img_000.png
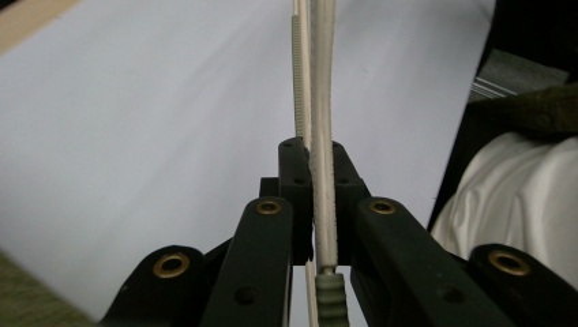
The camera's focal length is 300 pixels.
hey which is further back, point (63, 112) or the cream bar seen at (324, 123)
The farther one is point (63, 112).

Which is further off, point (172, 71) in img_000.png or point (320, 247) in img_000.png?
Looks like point (172, 71) in img_000.png.

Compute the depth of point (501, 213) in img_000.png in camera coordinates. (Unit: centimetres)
Close to 28.5 centimetres.

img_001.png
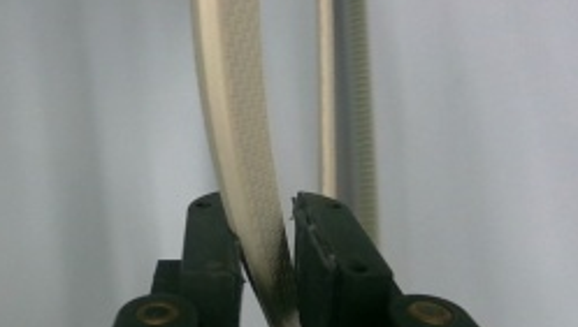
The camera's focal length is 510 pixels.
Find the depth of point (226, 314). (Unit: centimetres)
Point (226, 314) sits about 7.5 centimetres away.

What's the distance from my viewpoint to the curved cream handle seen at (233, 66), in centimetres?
About 8.2 centimetres.

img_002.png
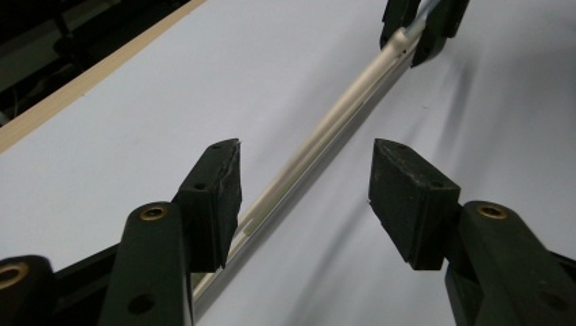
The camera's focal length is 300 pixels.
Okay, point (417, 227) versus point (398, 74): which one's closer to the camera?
Point (417, 227) is the nearer one.

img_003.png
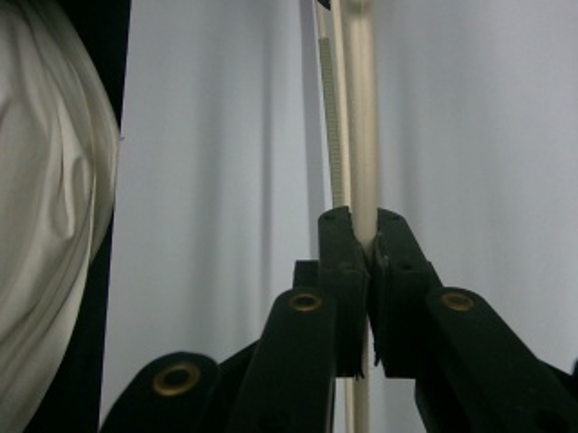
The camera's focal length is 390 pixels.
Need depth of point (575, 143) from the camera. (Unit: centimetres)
21.1 centimetres, roughly.

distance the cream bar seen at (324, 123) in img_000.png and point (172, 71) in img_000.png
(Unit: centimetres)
Roughly 30.9 centimetres in a straight line.

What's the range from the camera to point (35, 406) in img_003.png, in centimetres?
25.5 centimetres.

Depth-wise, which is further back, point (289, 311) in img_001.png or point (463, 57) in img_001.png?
Point (463, 57) in img_001.png.

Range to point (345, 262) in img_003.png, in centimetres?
Point (345, 262) in img_003.png sits about 8.4 centimetres away.

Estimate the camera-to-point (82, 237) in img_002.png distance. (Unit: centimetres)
Roughly 22.9 centimetres.

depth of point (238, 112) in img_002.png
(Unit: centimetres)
Approximately 29.3 centimetres.

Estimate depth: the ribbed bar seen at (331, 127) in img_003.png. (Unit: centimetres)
About 21.6 centimetres from the camera.

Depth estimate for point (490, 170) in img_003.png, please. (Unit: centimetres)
It's about 21.1 centimetres away.

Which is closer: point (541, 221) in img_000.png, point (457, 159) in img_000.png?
The nearer one is point (541, 221) in img_000.png.

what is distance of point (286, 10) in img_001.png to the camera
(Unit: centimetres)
That's 20.4 centimetres.

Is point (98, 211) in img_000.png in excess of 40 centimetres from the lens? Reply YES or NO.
NO

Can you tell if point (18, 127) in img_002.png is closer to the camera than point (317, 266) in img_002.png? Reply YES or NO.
NO

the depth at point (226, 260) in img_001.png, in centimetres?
Looks like 8.0 centimetres.

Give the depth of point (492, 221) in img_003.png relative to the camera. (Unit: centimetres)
The depth is 20.7 centimetres.

